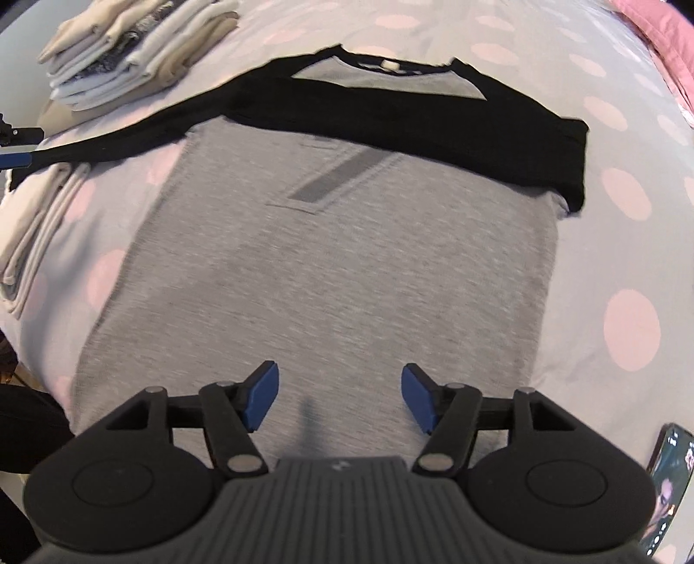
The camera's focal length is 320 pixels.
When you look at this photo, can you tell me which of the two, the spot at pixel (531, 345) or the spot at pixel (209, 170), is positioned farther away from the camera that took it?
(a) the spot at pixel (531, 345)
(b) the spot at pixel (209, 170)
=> b
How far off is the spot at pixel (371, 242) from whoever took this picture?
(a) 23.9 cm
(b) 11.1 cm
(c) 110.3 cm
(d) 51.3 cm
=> a
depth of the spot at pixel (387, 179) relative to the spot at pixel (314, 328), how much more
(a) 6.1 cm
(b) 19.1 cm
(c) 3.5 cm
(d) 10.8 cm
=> c
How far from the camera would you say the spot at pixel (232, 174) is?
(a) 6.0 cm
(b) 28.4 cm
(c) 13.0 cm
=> b
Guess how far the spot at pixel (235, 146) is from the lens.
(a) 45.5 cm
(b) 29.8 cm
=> b
